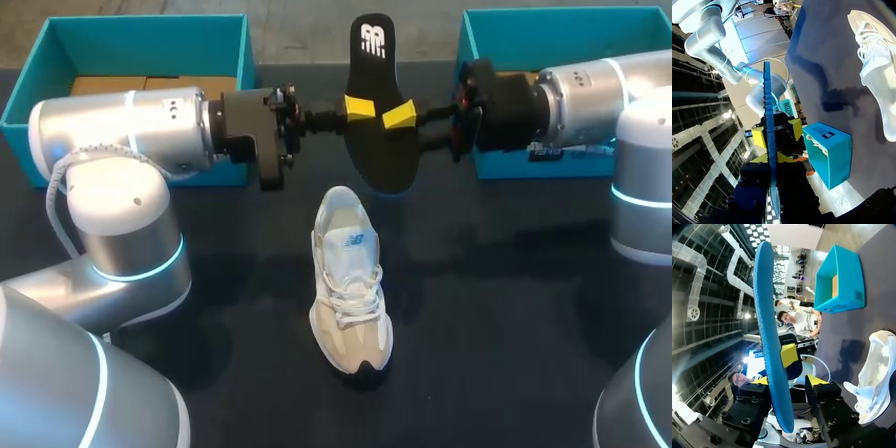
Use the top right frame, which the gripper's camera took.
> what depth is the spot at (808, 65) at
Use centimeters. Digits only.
54.1
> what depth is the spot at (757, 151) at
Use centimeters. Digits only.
252.2
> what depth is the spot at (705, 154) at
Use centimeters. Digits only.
346.2
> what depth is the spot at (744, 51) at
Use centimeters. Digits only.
150.5
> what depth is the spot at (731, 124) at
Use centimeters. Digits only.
652.4
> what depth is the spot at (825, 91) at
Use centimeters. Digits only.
47.7
